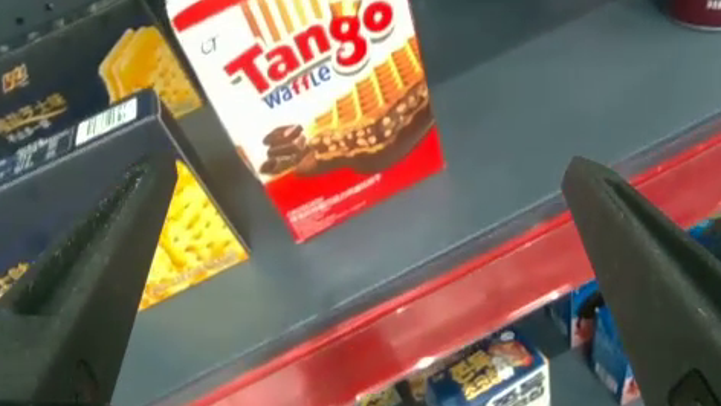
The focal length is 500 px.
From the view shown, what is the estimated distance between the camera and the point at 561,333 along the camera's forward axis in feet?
2.108

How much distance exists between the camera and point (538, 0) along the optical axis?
0.399 m

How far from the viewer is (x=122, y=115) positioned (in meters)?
0.225

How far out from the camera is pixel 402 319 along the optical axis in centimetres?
25.0

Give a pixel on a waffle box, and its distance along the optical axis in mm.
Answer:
(306, 70), 226 mm

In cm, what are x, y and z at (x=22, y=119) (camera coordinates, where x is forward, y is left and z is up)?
(37.5, 26.4, 6.5)

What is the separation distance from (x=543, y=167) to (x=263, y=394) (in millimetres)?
189

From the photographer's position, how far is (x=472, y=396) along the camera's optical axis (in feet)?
1.530

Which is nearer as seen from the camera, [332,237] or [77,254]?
[77,254]

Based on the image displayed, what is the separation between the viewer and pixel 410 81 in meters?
0.252

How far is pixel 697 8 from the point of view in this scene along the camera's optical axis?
0.318 metres

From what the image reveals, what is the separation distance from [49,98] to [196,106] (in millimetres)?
111

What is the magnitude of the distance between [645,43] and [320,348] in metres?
0.280

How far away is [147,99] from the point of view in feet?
0.752

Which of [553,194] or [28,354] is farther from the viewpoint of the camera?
[553,194]

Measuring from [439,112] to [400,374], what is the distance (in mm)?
171

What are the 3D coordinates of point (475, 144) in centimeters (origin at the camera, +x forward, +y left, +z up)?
(30.7, -6.9, 3.6)

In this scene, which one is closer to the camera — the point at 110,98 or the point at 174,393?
the point at 174,393
